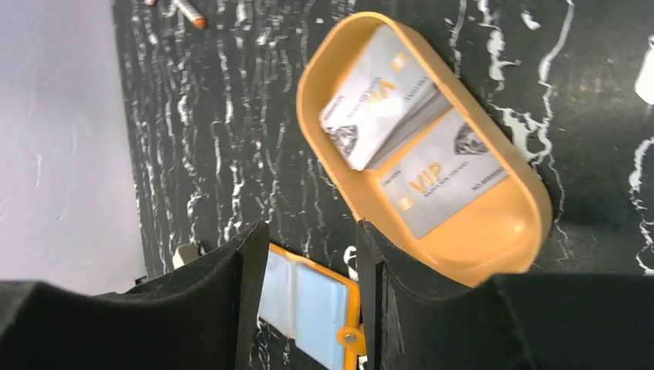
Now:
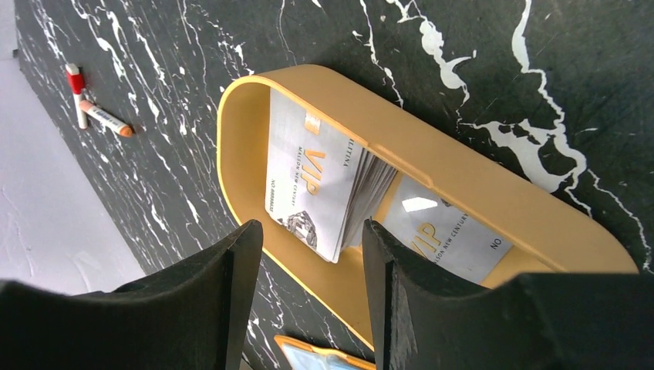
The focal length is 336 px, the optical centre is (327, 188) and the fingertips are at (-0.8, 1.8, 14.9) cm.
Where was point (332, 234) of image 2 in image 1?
[369, 147]
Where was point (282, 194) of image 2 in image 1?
[343, 109]
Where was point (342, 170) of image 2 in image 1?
[402, 102]
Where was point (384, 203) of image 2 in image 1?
[416, 138]
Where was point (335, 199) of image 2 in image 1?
[385, 121]
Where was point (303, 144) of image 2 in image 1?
[381, 76]
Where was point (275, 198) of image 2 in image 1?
[335, 110]
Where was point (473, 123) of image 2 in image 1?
[496, 105]
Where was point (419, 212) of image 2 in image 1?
[435, 153]
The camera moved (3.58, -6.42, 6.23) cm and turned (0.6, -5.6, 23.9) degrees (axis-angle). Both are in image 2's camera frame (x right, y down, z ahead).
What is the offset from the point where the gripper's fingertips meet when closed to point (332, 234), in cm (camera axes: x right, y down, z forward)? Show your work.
Same point in image 1: (369, 147)
Lens distortion: small
Corrected for the turn = (369, 147) rotated by (-0.6, 5.6, -23.9) degrees = (382, 129)
Parallax in y = 129 - 234 = -105 px
Pixels from centre = 129 - 188 = -59 px
Depth = (focal length * move down - pixels from centre * move ahead) / parallax = (336 * (-6.42) - (-59) * 6.23) / (-105) = (-2157.12 - (-367.57)) / (-105) = -1789.55 / (-105) = 17.0 cm
Right of the camera = (x - centre x) * depth / focal length = (332 - 327) * 17.0 / 336 = 0.3 cm
Down from the camera = (y - centre y) * depth / focal length = (234 - 188) * 17.0 / 336 = 2.3 cm
From the fingertips = (right, down, depth) - fingertips = (0.3, 2.3, 17.0) - (-0.8, 1.8, 14.9) = (1.1, 0.5, 2.1) cm
Between the fingers? no
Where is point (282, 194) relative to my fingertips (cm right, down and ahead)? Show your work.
Same point in image 1: (343, 109)
Lens distortion: small
Corrected for the turn = (343, 109) rotated by (-0.6, 5.6, -23.9) degrees = (342, 106)
Parallax in y = 106 - 194 = -88 px
Pixels from centre = 106 - 188 = -82 px
Depth = (focal length * move down - pixels from centre * move ahead) / parallax = (336 * (-6.42) - (-82) * 6.23) / (-88) = (-2157.12 - (-510.86)) / (-88) = -1646.26 / (-88) = 18.7 cm
Right of the camera = (x - centre x) * depth / focal length = (282 - 327) * 18.7 / 336 = -2.5 cm
Down from the camera = (y - centre y) * depth / focal length = (194 - 188) * 18.7 / 336 = 0.3 cm
From the fingertips = (right, down, depth) - fingertips = (-2.5, 0.3, 18.7) - (-0.8, 1.8, 14.9) = (-1.7, -1.5, 3.8) cm
Between the fingers? no
